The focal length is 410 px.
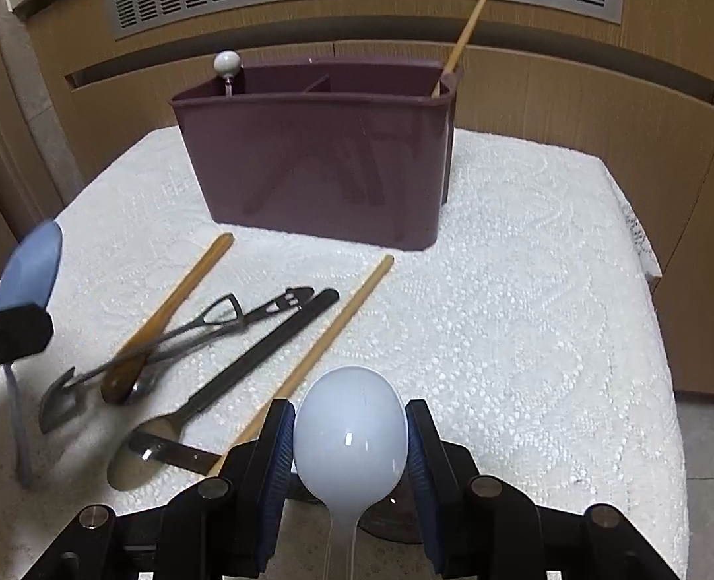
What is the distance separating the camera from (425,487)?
0.276 feet

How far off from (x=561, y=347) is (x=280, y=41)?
41.2 cm

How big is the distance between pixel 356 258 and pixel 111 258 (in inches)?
7.95

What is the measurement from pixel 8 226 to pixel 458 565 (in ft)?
2.632

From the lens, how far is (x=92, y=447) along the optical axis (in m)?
0.175

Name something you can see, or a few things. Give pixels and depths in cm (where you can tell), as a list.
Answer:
- metal spoon (145, 456): 17.2 cm
- blue spoon (33, 267): 11.9 cm
- wooden spoon (179, 304): 24.4 cm
- white plastic spoon (350, 431): 10.6 cm
- wooden chopstick (330, 338): 22.0 cm
- lace-covered table (535, 320)

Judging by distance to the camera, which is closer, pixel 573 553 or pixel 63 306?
pixel 573 553

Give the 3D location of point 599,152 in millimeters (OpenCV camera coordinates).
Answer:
(262, -150, 365)

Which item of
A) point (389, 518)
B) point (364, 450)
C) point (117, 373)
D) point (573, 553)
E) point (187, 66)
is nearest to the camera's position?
point (573, 553)

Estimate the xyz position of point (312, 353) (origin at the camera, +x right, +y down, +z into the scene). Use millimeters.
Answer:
(-24, 34, 213)

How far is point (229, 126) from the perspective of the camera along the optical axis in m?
0.233

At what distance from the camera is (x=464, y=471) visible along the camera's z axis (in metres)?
0.084

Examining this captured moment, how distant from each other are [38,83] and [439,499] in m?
0.758

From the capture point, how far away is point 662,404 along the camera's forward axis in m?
0.169

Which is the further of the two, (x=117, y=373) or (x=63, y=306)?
(x=63, y=306)

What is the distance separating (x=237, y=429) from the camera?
18.4 centimetres

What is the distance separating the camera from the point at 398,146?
0.213 m

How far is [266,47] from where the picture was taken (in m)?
0.397
